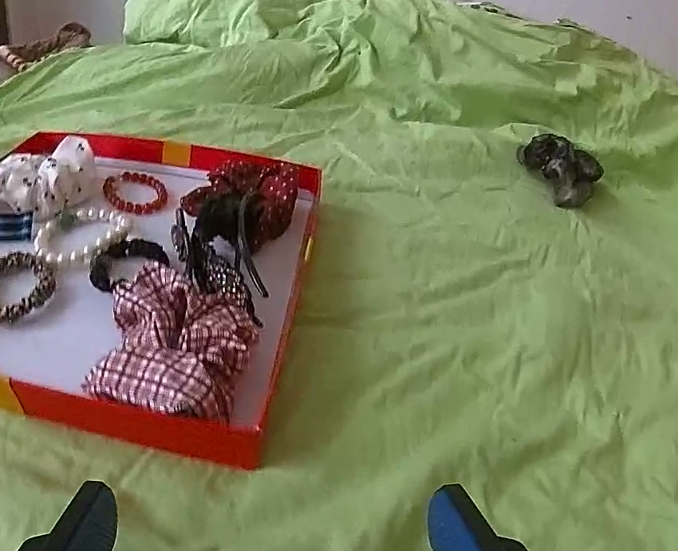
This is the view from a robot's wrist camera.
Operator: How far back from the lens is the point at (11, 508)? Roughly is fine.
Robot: Approx. 0.14 m
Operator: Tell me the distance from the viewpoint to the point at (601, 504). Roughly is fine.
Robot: Approx. 0.21 m
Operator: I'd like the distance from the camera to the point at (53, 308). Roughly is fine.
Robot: Approx. 0.24 m
